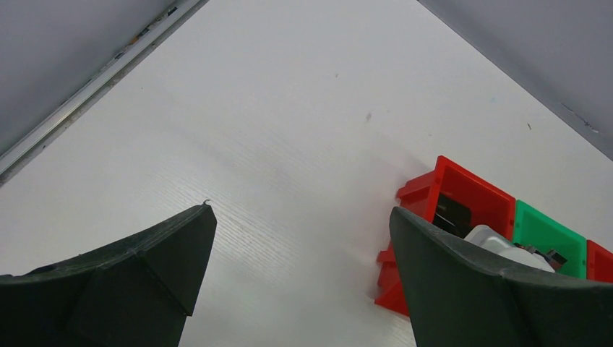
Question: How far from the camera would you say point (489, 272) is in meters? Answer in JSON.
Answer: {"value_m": 0.071}

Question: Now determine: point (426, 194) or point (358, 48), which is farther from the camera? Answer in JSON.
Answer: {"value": "point (358, 48)"}

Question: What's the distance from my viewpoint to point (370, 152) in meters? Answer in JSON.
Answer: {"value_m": 0.424}

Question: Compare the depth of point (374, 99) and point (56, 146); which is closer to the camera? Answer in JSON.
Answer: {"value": "point (56, 146)"}

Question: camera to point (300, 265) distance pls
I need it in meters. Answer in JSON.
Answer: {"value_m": 0.353}

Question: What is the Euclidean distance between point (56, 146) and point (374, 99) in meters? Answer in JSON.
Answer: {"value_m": 0.381}

